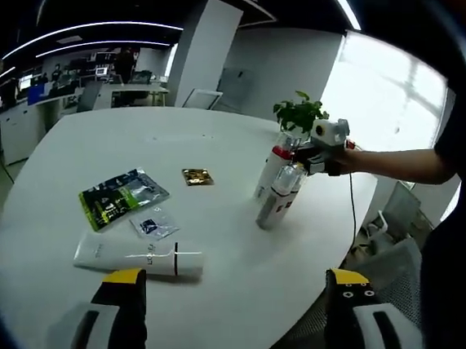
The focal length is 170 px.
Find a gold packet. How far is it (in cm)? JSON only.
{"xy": [194, 176], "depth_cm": 39.7}
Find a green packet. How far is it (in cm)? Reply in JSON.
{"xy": [129, 191], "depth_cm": 28.7}
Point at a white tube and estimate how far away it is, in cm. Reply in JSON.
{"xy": [104, 251], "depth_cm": 16.9}
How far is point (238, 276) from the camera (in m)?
0.228
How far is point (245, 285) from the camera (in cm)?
21.7
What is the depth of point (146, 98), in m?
2.763
